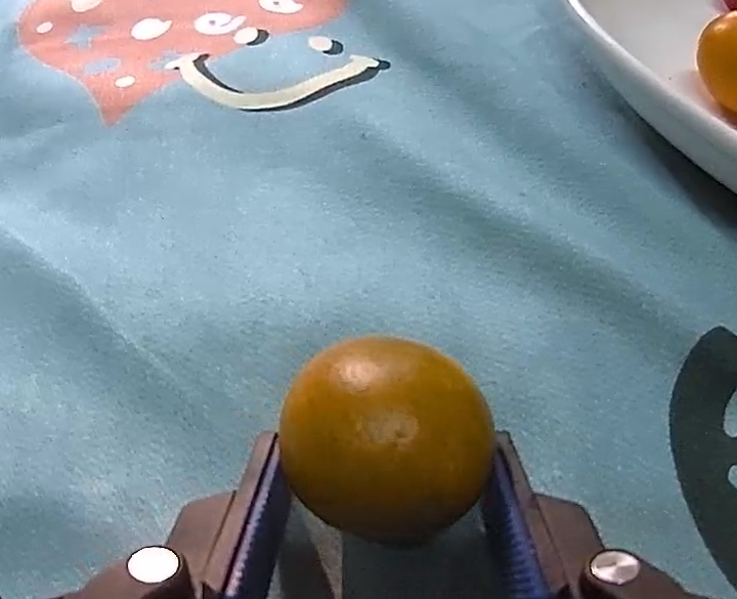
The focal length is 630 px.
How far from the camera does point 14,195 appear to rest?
0.178 metres

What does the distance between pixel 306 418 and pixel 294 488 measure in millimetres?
15

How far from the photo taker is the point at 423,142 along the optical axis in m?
0.188

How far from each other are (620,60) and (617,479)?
0.115m

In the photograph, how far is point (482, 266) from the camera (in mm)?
157

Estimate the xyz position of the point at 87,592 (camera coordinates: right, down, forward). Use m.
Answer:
(-0.037, 0.039, 0.071)

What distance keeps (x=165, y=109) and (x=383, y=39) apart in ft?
0.290

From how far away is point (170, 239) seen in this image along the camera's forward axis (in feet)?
0.542

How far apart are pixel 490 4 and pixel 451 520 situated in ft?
0.725

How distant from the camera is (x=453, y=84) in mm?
209

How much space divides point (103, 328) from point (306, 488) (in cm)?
7.5

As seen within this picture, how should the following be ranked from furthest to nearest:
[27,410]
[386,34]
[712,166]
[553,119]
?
[386,34]
[553,119]
[712,166]
[27,410]

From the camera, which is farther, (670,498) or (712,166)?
(712,166)

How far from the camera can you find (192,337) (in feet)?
0.477

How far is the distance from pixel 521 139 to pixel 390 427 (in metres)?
0.124

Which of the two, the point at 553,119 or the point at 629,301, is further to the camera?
the point at 553,119

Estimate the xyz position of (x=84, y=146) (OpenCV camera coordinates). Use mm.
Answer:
(-95, -50, 191)

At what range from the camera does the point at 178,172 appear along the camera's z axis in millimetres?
182

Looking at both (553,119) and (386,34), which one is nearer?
(553,119)

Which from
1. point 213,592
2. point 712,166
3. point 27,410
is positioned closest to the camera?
point 213,592

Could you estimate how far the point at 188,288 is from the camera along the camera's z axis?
0.507ft

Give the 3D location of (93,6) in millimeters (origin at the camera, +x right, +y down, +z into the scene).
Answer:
(-126, -133, 246)

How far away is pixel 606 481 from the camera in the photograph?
123 millimetres
